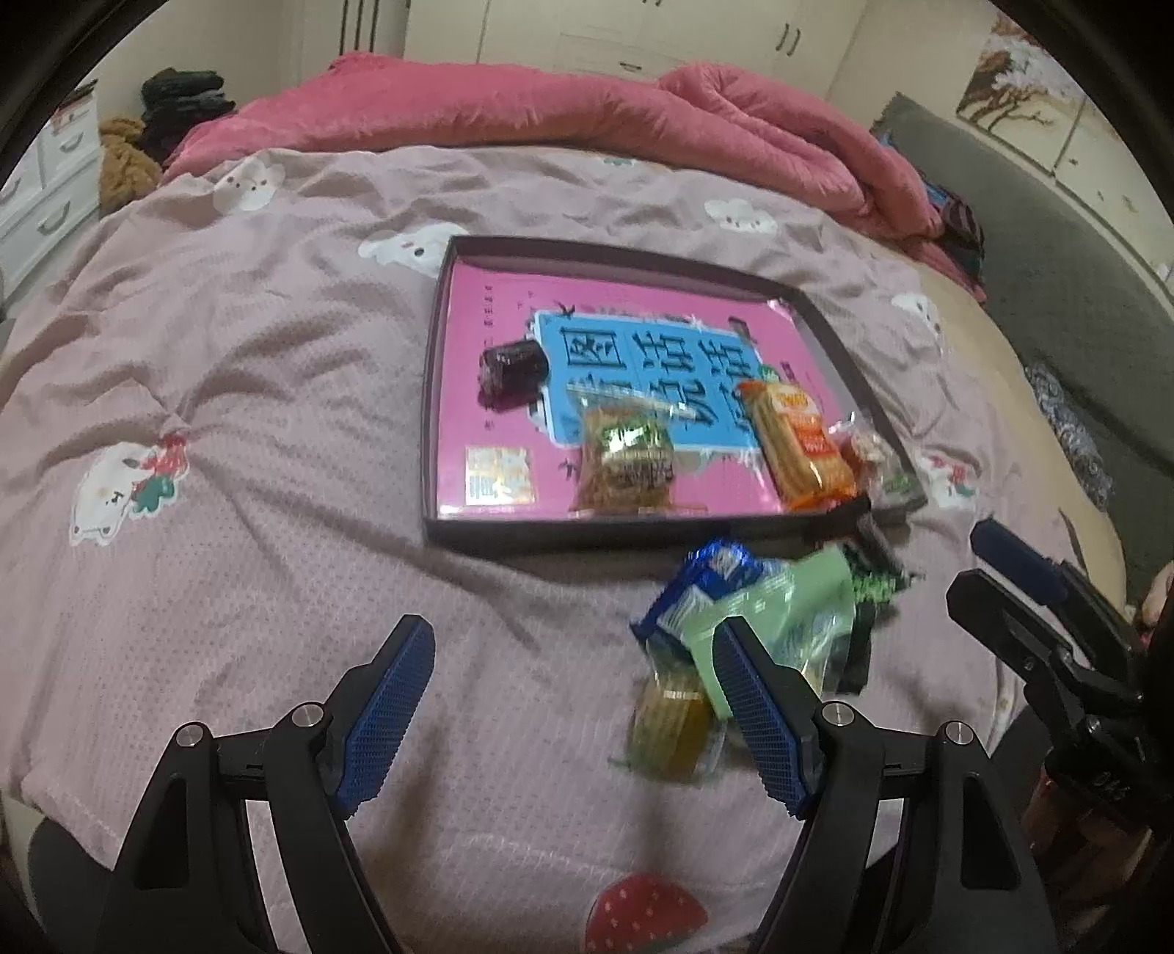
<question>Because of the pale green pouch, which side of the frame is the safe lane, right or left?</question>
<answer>Left.</answer>
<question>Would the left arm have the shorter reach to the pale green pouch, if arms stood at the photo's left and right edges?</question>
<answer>No.</answer>
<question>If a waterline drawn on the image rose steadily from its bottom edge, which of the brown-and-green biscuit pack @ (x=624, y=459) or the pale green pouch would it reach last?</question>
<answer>The brown-and-green biscuit pack.</answer>
